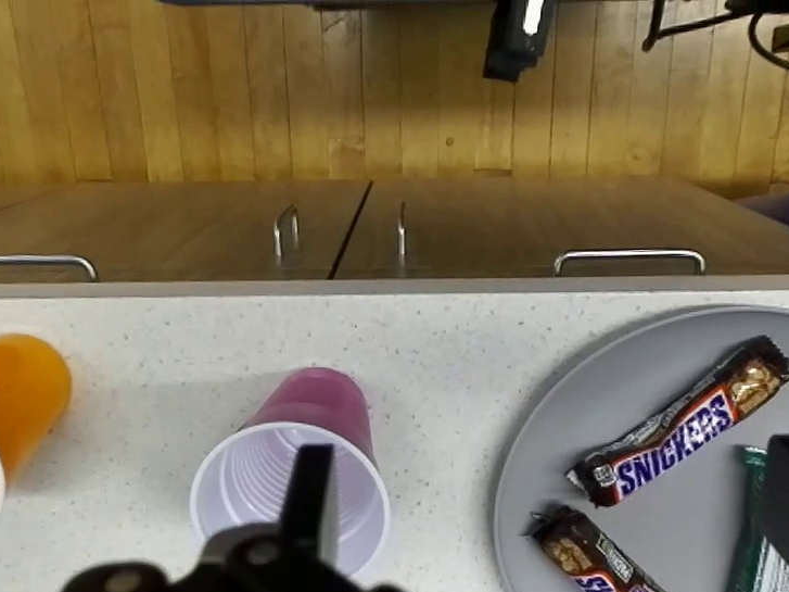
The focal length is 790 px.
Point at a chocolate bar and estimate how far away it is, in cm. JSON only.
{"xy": [748, 376], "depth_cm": 43.2}
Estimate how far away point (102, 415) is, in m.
0.479
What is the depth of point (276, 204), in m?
0.975
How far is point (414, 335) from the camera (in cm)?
45.6
